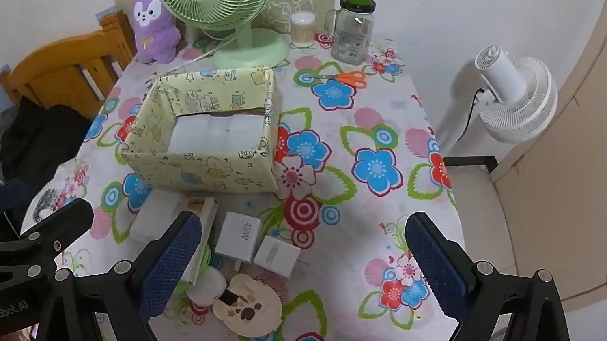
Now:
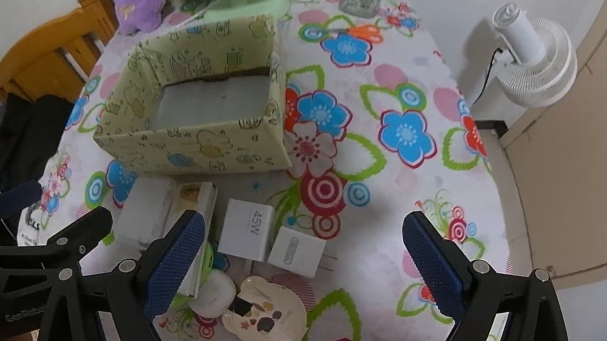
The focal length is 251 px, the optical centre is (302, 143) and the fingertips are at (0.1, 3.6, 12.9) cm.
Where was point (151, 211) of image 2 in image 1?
[163, 217]
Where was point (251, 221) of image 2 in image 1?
[242, 229]
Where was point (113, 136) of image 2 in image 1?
[138, 154]
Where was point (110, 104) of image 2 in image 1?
[135, 127]
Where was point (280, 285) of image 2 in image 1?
[262, 282]
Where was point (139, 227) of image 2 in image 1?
[152, 230]
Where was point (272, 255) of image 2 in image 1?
[257, 257]
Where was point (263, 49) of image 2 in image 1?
[261, 94]
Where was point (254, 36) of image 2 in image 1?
[254, 83]
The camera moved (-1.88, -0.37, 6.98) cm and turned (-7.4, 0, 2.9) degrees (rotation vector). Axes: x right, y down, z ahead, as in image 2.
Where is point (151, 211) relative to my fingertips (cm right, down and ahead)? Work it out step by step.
Match in image 1: (163, 217)
Lens distortion: too large to triangulate
Depth by eye ≈ 21.7 cm
Right of the camera ≈ -15.5 cm
Down from the camera ≈ 7.0 cm
Offset = (right, down, depth) - fingertips = (-15.5, 7.0, 21.7) - (0.1, 3.6, 12.9) = (-15.6, 3.4, 8.8) cm
Between the fingers? no
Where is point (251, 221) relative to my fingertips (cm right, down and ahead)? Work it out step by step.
Match in image 1: (242, 229)
Lens distortion: too large to triangulate
Depth by eye ≈ 22.5 cm
Right of the camera ≈ -4.9 cm
Down from the camera ≈ 7.4 cm
Offset = (right, down, depth) - fingertips = (-4.9, 7.4, 22.5) - (0.1, 3.6, 12.9) = (-5.0, 3.8, 9.6) cm
Between the fingers? no
